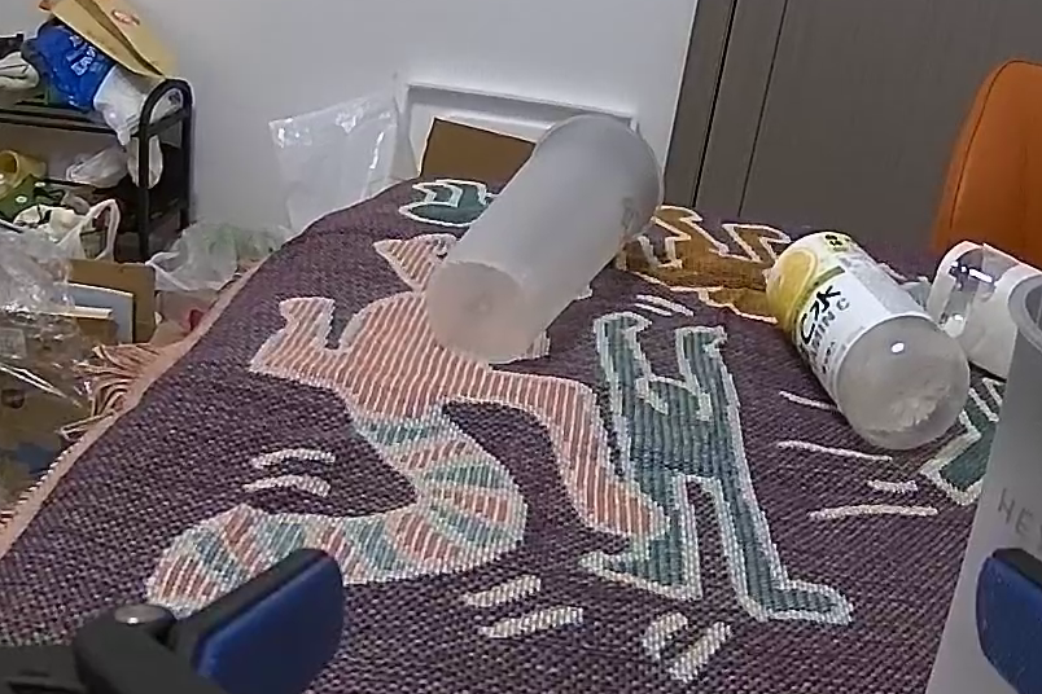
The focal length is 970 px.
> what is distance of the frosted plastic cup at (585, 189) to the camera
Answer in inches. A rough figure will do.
From the lens, the frosted plastic cup at (585, 189) is about 20 in away.
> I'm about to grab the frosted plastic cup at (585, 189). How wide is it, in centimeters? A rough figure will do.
Side to side, the width of the frosted plastic cup at (585, 189) is about 7 cm.
